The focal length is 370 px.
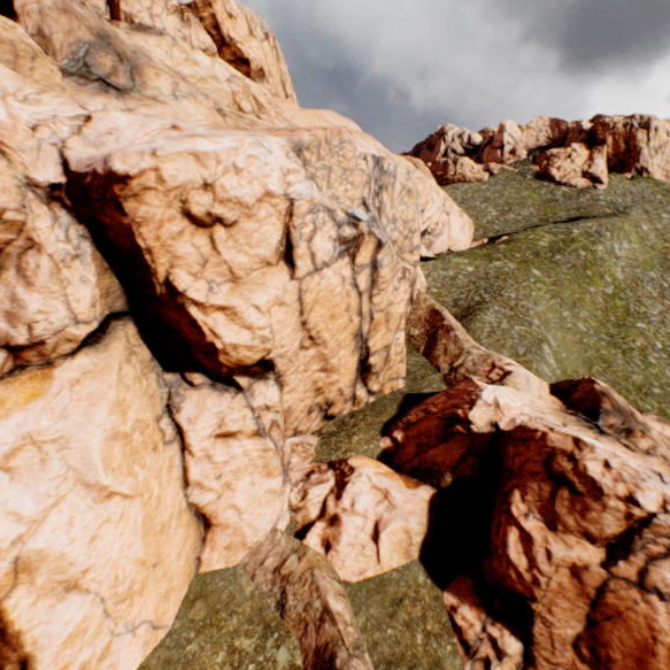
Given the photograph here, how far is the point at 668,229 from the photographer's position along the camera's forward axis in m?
56.1

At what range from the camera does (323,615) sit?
42.5 feet

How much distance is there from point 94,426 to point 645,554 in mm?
19516

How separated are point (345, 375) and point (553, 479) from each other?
436 inches

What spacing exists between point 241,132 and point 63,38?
32.6 ft

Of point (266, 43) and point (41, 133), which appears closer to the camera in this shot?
point (41, 133)

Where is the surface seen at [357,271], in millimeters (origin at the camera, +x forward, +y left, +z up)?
(18440, -1160, 3153)

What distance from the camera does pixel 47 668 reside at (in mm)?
10151

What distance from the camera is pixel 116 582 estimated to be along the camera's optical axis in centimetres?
1156

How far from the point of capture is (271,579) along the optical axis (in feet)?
46.3

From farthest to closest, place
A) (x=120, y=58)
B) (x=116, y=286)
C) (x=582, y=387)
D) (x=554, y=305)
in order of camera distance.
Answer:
1. (x=554, y=305)
2. (x=582, y=387)
3. (x=120, y=58)
4. (x=116, y=286)

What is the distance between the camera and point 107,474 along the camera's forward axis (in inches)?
480

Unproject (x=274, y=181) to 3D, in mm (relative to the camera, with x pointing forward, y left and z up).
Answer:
(15560, 2535, 6427)

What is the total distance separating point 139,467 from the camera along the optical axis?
1334 cm

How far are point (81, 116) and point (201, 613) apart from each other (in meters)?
20.4

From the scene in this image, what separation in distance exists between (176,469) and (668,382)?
38.6 m

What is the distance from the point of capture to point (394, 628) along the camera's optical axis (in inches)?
524

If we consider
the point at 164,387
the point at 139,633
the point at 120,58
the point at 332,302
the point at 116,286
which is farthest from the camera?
the point at 120,58

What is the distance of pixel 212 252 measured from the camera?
1432 centimetres

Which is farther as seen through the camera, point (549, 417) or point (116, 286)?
point (549, 417)

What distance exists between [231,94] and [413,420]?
24.5 m

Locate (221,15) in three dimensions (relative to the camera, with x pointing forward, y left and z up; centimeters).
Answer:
(3219, 969, 2726)

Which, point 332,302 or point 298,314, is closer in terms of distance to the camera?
point 298,314
